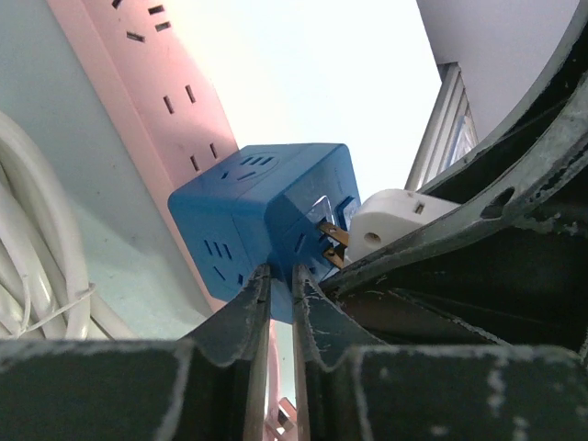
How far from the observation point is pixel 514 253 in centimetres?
10.0

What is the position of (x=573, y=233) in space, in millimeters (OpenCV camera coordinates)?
(60, 3, 86)

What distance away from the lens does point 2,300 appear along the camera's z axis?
127mm

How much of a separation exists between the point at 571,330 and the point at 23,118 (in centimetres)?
19.1

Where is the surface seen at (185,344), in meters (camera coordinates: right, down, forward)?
(-0.010, 0.011, 0.036)

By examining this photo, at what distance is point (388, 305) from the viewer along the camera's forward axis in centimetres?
12.9

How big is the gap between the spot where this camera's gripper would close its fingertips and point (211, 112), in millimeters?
86

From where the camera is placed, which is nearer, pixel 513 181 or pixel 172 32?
pixel 513 181

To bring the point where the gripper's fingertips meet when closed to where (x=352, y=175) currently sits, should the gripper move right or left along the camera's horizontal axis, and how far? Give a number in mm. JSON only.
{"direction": "right", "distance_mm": 31}

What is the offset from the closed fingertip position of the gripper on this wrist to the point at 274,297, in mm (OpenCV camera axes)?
(-3, 10, 4)

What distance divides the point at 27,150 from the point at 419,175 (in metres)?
0.398

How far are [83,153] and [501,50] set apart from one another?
498mm

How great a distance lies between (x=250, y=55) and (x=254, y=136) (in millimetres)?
48

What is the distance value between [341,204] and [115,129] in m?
0.107

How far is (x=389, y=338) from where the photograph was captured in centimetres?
13.4

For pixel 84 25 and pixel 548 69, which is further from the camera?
pixel 84 25

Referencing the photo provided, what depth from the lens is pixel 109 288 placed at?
182mm

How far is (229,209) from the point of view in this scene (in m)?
0.146

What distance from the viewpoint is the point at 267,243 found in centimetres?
14.1

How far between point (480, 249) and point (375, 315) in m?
0.044

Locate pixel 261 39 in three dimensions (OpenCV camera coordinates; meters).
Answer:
(-0.020, -0.113, 0.244)

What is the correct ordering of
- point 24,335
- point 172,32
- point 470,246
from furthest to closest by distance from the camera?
point 172,32 → point 24,335 → point 470,246

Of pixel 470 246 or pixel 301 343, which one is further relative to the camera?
pixel 470 246

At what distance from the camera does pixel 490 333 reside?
0.111 metres

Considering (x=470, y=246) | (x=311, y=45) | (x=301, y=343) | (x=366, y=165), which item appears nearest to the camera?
(x=301, y=343)

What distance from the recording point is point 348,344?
7.5cm

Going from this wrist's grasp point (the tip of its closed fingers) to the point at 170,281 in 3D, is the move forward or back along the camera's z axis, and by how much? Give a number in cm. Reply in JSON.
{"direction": "forward", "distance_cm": 5.8}
